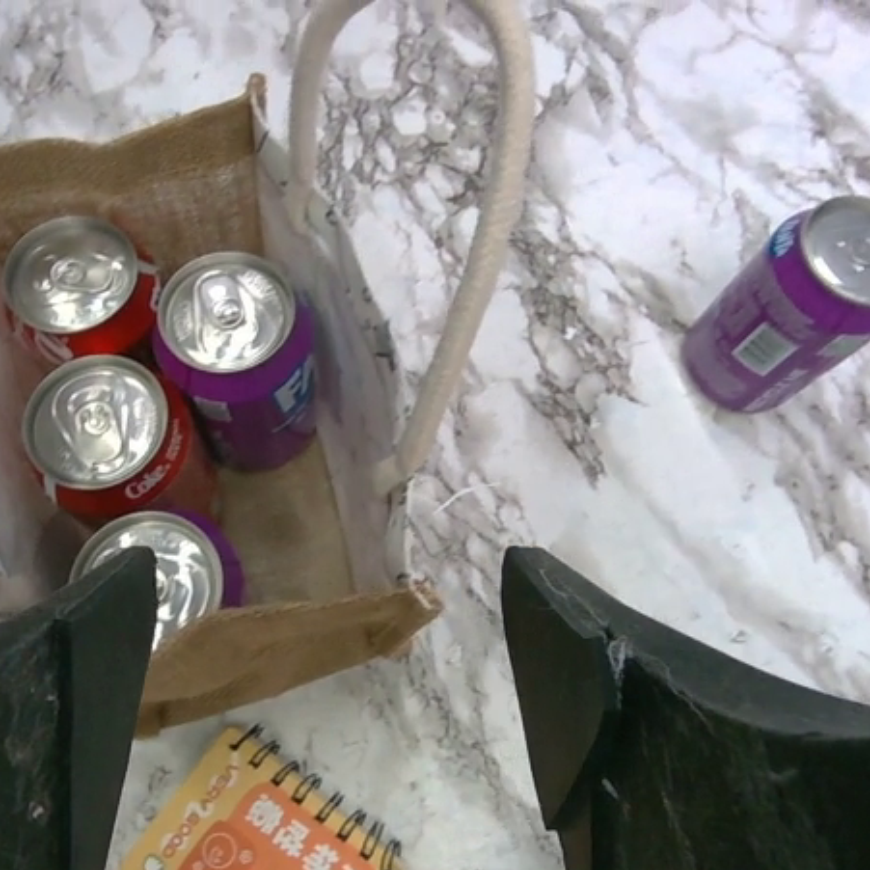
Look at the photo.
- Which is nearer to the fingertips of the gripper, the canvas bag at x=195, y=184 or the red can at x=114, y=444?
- Go with the red can.
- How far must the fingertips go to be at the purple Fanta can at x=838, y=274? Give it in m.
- Something like 0.284 m.
